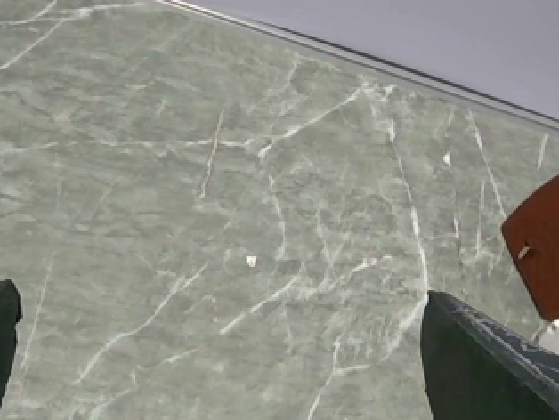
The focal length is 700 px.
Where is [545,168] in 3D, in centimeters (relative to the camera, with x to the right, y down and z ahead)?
(27.0, -4.2, 72.2)

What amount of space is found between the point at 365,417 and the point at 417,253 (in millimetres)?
163

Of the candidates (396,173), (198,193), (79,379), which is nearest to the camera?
(79,379)

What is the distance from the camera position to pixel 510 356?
0.105 meters

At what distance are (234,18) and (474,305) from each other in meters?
0.366

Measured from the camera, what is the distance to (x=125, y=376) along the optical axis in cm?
43.4

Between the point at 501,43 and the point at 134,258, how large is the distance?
0.462 meters

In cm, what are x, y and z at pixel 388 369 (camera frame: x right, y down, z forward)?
(7.8, 11.5, 50.4)

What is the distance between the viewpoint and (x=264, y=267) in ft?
1.717

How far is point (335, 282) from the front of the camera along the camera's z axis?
0.537 m

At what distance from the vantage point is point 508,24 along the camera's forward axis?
0.717 m

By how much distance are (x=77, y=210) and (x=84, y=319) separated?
3.52 inches

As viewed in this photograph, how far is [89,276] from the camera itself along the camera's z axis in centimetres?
47.0

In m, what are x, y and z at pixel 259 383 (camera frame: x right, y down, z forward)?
(-0.014, 0.116, 0.462)

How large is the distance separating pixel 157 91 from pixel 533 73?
16.12 inches

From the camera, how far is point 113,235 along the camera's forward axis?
1.631 feet

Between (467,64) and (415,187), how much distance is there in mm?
196

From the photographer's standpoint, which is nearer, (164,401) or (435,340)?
(435,340)

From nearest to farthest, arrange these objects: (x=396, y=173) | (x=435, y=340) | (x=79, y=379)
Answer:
(x=435, y=340) < (x=79, y=379) < (x=396, y=173)

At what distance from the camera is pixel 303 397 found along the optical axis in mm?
466

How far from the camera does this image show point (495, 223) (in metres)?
0.642

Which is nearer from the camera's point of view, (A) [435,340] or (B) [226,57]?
(A) [435,340]

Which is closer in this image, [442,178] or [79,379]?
[79,379]
